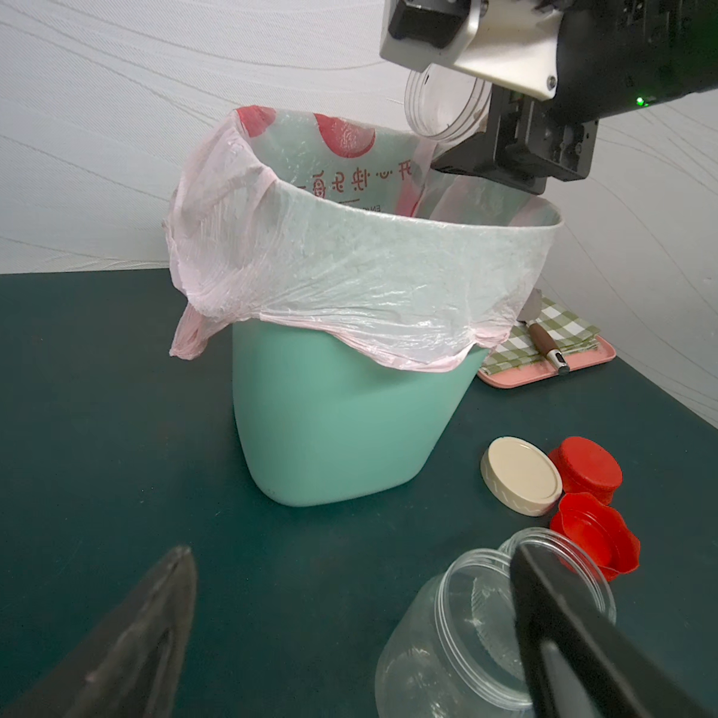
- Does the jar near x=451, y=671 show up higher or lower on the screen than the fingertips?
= Lower.
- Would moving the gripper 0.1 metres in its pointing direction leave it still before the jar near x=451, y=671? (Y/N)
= N.
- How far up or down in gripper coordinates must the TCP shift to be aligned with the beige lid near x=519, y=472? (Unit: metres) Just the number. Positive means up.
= -0.209
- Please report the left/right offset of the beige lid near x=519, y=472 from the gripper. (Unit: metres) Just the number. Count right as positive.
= +0.175
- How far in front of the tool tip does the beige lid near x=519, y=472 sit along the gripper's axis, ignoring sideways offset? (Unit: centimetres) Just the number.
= 25.4
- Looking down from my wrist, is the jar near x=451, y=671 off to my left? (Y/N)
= N.
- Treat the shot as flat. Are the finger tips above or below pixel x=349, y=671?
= Above.
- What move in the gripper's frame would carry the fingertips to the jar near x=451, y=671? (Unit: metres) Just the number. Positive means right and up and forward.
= (+0.049, -0.132, +0.045)
